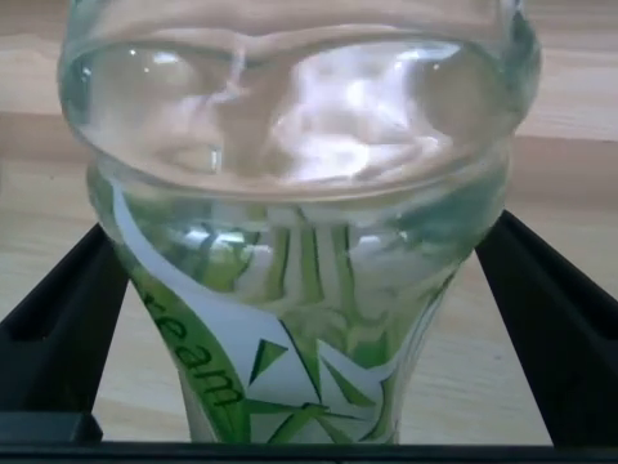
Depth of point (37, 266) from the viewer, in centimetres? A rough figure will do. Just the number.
28
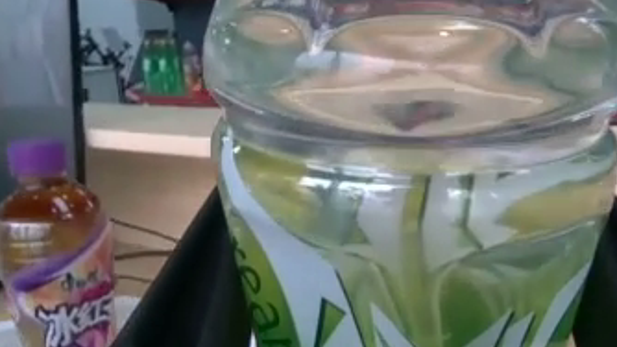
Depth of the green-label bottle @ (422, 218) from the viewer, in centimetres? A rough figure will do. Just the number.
8
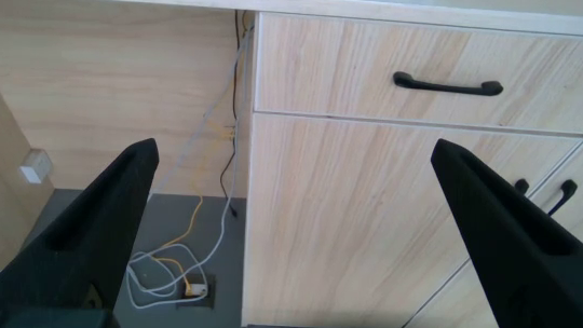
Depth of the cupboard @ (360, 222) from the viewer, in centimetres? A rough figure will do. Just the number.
65
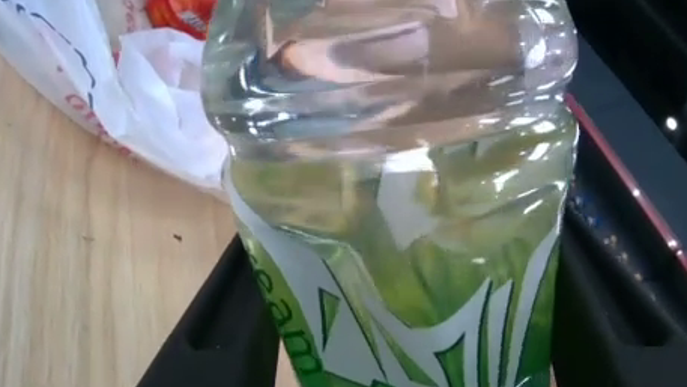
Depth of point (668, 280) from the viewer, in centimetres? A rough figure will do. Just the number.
200
